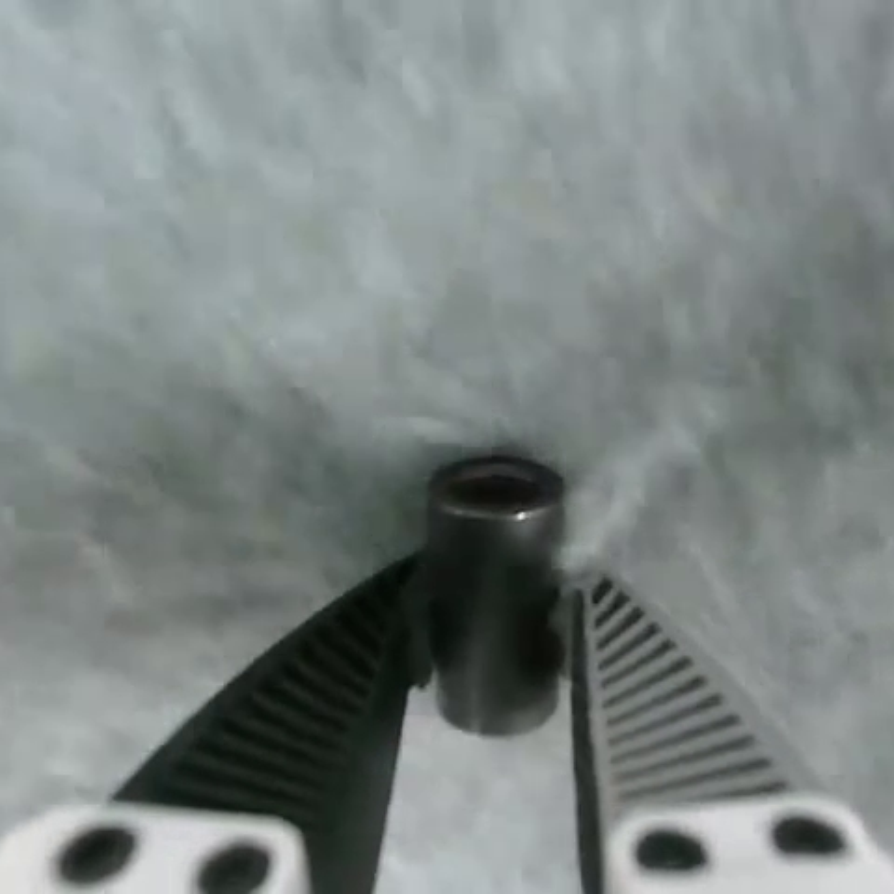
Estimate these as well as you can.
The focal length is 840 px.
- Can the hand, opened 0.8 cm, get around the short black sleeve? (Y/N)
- N
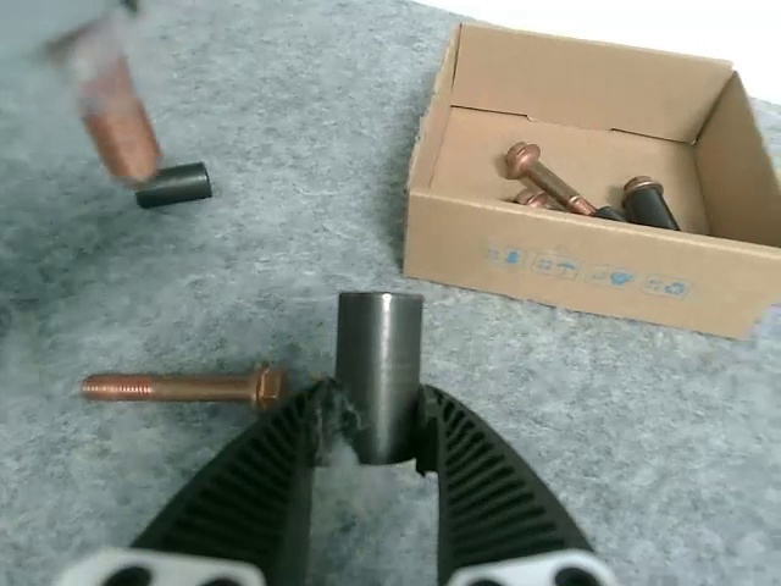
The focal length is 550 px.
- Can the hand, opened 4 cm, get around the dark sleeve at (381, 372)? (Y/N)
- Y
